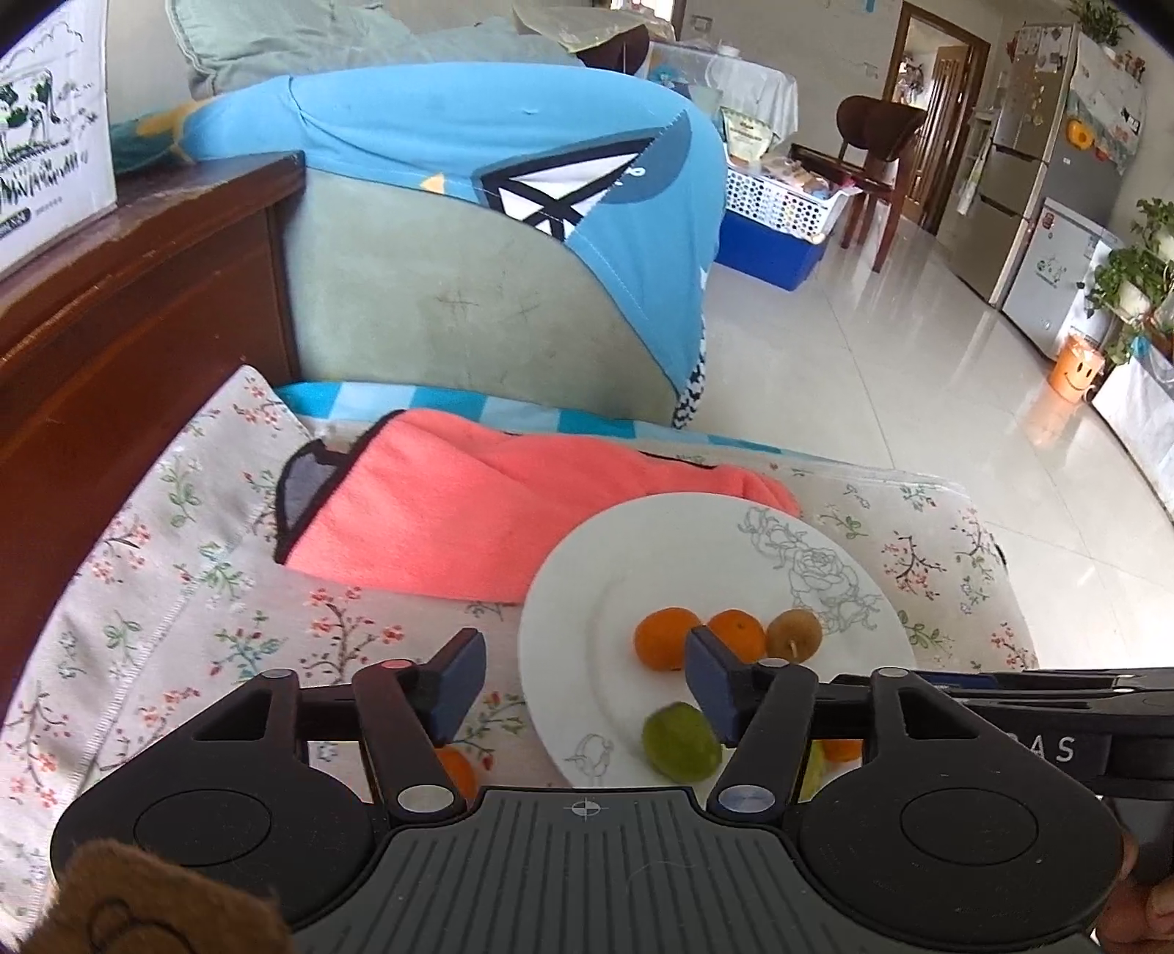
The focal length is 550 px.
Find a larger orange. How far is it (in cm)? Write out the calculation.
Position in the image: (658, 641)
Edges: (651, 667), (676, 606)
Size in pixels = √((676 − 651)² + (667 − 606)²) = 66 px
True size ≈ 2.9 cm
Distance from the camera = focal length × true size / size in pixels = 550 × 2.9 / 66 = 24.2 cm
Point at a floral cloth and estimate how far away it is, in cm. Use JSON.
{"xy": [181, 604], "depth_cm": 23.5}
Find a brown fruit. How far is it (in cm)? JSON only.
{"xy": [792, 634], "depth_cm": 24.0}
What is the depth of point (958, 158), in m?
2.86
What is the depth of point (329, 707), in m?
0.09
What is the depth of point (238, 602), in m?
0.24
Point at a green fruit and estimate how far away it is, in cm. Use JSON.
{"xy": [682, 746], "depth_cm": 19.6}
